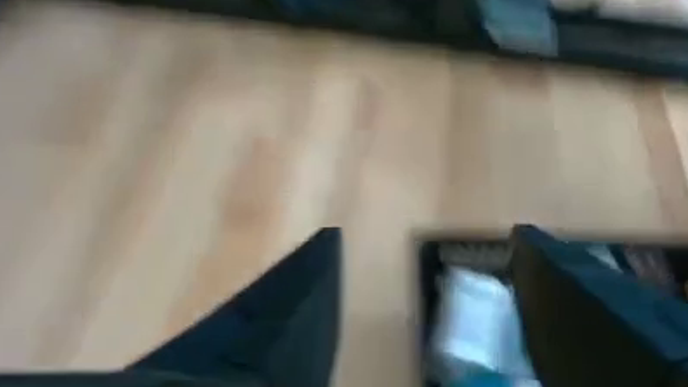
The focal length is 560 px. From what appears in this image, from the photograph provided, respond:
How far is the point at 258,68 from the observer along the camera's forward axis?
16.41 inches

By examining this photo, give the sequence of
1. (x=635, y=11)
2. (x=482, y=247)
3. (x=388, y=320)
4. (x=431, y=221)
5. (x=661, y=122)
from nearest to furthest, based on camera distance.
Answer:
(x=482, y=247), (x=388, y=320), (x=431, y=221), (x=661, y=122), (x=635, y=11)

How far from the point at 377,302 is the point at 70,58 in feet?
0.94

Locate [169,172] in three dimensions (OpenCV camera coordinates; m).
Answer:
(-0.107, -0.013, 0.358)

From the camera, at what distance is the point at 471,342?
0.26 m

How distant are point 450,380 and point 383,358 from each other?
0.05 metres

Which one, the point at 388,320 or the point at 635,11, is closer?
the point at 388,320

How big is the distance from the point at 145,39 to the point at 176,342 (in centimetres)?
41.0

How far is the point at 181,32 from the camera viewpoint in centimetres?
43.9

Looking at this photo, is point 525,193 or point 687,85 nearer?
point 525,193

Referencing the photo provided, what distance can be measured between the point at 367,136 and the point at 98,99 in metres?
0.18

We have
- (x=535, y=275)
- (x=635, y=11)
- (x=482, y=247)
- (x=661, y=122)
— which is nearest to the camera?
(x=535, y=275)

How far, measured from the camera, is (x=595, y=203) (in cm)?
35.0

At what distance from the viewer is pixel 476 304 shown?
26.8cm

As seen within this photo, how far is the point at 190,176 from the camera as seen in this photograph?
356mm

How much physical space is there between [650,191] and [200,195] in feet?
0.94

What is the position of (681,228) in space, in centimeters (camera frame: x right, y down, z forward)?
(21.1, 2.2, 34.0)

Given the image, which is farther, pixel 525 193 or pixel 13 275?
pixel 525 193

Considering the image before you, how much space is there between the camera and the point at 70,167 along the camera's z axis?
14.12 inches

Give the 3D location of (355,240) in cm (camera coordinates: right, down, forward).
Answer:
(0.7, 2.7, 33.2)

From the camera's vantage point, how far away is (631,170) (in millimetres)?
366

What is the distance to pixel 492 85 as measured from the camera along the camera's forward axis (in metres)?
0.41

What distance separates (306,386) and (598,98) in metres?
0.39
